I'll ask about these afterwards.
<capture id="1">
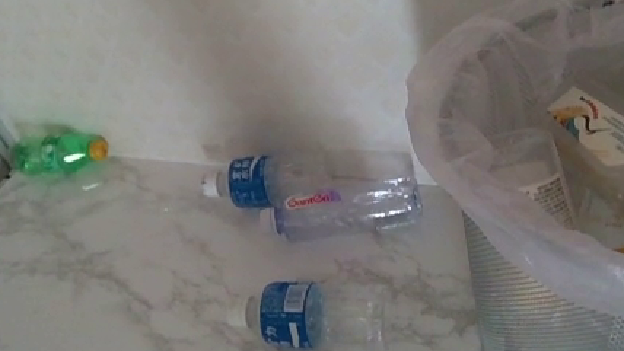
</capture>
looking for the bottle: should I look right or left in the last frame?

left

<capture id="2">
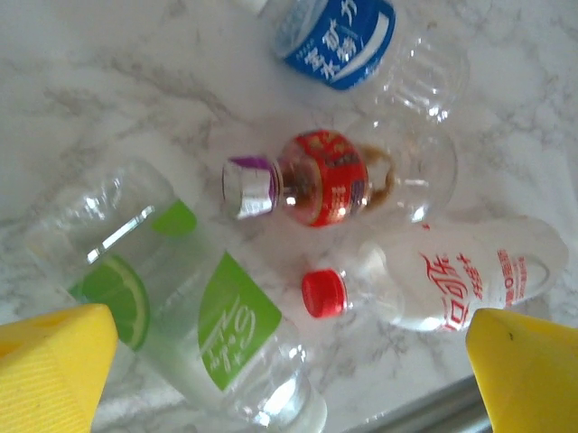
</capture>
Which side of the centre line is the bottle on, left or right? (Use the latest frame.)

right

